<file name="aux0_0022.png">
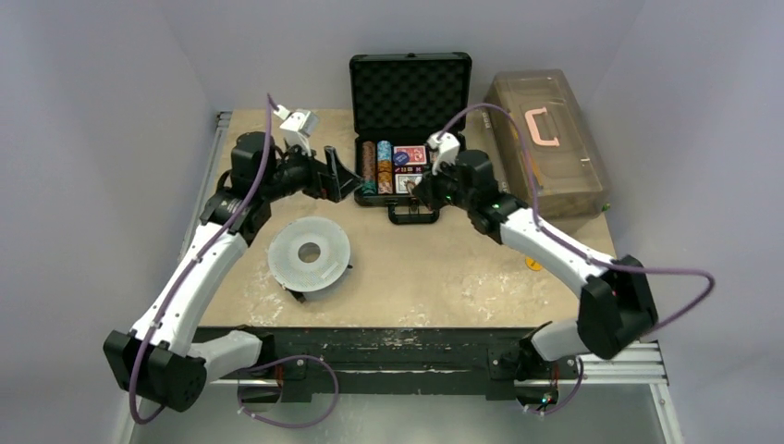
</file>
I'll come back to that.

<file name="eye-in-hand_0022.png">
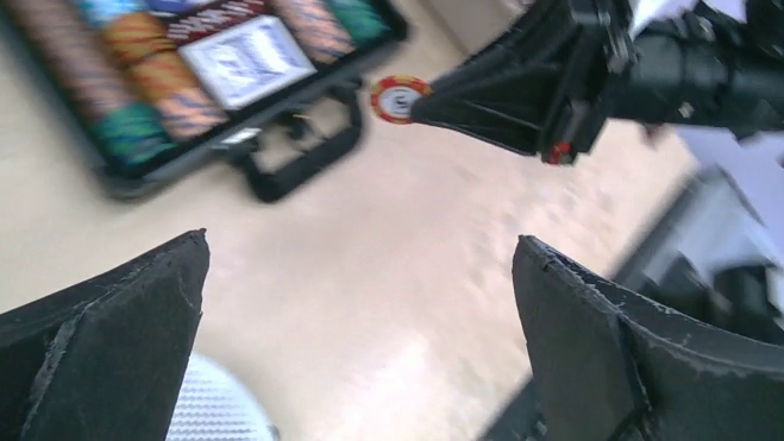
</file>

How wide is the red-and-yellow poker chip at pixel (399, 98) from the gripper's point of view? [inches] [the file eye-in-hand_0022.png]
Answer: I'd put it at 1.1 inches.
